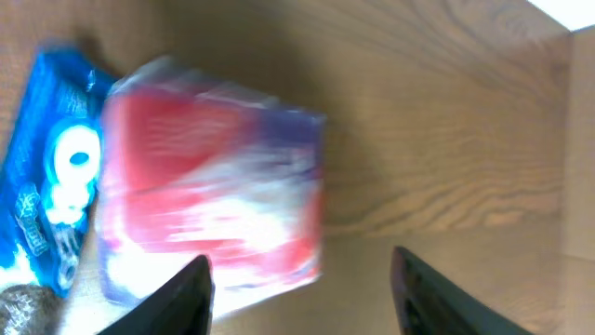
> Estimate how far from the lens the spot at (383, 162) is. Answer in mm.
Depth: 309mm.
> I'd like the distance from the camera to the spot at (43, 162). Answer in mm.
It's roughly 147mm from the lens.
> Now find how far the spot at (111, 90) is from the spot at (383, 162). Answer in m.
I get 0.243m.
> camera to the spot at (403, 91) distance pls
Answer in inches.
Approximately 12.6in.
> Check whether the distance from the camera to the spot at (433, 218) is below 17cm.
No.
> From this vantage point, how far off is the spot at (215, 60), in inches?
The spot at (215, 60) sits about 8.8in away.
